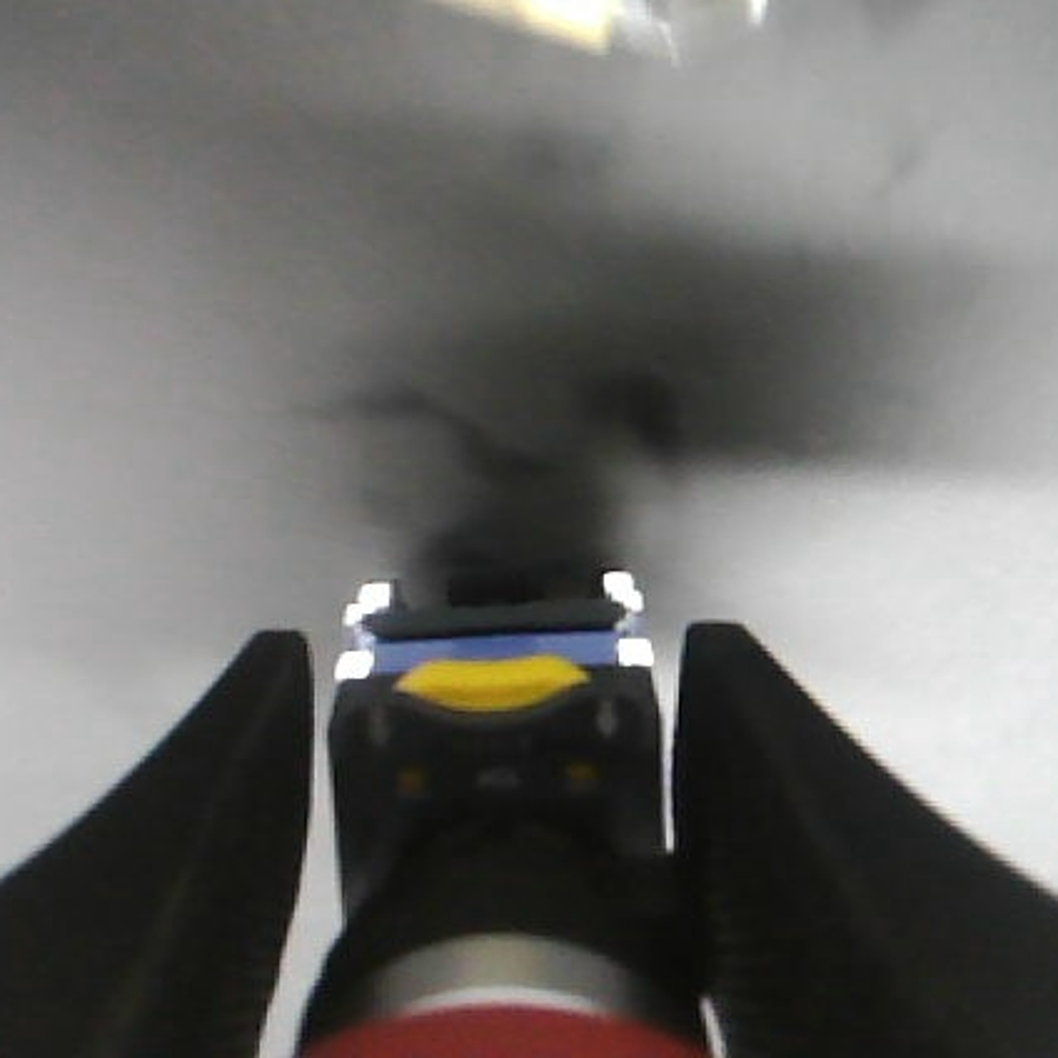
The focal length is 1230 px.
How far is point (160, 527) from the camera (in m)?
0.155
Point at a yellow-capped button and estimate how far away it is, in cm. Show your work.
Pixel: (495, 684)
Opposite edges: (400, 689), (587, 680)
Apparent size = √((587 − 400)² + (689 − 680)²) = 187 px
Actual size ≈ 1.6 cm
Depth = focal length × actual size / apparent size = 1230 × 1.6 / 187 = 10.5 cm
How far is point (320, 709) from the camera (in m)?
0.158
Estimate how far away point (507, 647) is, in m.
0.115
